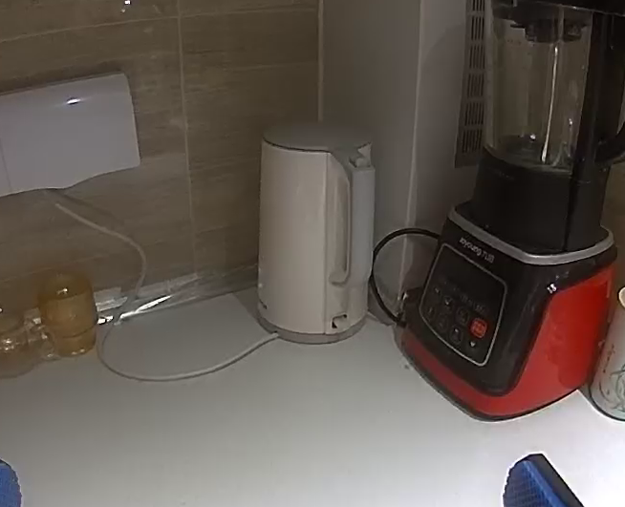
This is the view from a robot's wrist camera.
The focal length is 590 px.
Question: depth of the surface at [88, 133]
Answer: 63.5 cm

Question: depth of the surface at [135, 2]
Answer: 64.1 cm

Question: depth of the surface at [485, 451]
Answer: 57.6 cm

